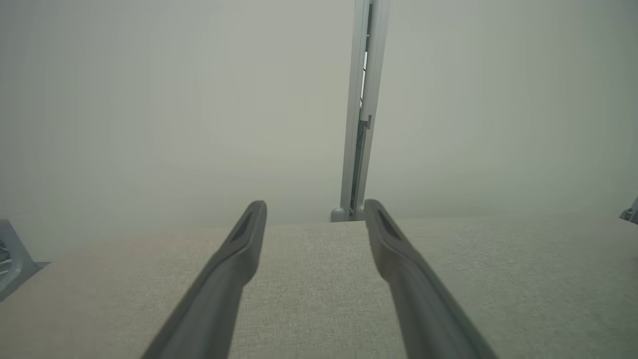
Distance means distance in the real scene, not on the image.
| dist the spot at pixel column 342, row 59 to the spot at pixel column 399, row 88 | 15.8 centimetres |
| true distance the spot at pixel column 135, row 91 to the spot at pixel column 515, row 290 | 77.9 centimetres |
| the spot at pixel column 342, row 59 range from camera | 55.4 centimetres |
